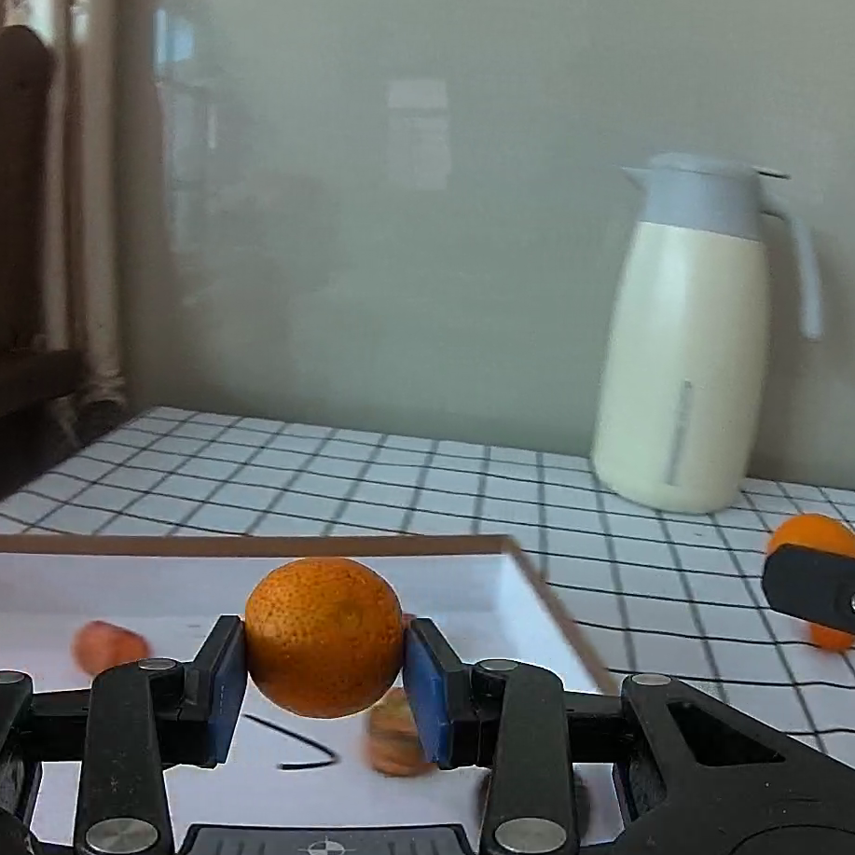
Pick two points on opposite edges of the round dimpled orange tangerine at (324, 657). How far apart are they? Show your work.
Real span ≈ 3.4 cm
Edge pixels: (324, 557), (324, 718)
Span in pixels = 718 − 557 = 161 px
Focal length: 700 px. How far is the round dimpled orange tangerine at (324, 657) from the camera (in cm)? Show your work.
Distance from the camera = focal length × real span / span in pixels = 700 × 3.4 / 161 = 14.8 cm
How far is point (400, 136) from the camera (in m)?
0.595
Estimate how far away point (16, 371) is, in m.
0.572
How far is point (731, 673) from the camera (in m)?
0.312
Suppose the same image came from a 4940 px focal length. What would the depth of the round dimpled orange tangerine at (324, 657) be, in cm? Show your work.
Distance from the camera = focal length × real span / span in pixels = 4940 × 3.4 / 161 = 104.3 cm
